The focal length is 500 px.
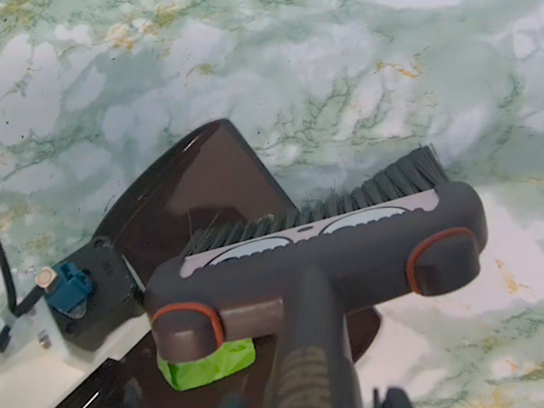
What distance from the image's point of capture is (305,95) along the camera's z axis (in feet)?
1.012

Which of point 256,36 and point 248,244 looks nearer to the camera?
point 248,244

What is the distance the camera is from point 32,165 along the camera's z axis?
395mm

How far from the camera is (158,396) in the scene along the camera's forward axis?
0.305 metres

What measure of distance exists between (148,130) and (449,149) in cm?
20.4

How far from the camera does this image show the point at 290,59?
0.317 m

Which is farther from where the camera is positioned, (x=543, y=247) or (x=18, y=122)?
(x=18, y=122)

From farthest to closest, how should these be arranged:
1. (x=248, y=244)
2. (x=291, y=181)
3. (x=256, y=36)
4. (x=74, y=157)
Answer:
(x=74, y=157) → (x=256, y=36) → (x=291, y=181) → (x=248, y=244)

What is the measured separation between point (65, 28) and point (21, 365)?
0.946ft

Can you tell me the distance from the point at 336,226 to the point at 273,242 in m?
0.021

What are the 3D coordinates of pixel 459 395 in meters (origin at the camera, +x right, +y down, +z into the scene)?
(0.091, 0.084, 0.248)

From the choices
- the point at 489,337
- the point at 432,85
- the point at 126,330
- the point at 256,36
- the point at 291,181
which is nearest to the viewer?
the point at 126,330

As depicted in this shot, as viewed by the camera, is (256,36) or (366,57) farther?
(256,36)

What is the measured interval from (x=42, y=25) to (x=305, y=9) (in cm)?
24.0

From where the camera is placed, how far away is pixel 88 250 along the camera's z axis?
0.225 metres

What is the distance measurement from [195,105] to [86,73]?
0.357 feet

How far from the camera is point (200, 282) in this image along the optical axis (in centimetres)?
16.4

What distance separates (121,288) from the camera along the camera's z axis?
0.217 metres

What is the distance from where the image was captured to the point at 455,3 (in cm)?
27.8

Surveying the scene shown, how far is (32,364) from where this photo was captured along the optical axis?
0.210 m

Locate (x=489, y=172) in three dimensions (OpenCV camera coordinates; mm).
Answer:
(115, -16, 256)

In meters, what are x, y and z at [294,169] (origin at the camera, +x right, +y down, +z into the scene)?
(0.016, -0.021, 0.303)

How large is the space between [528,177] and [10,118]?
0.385m
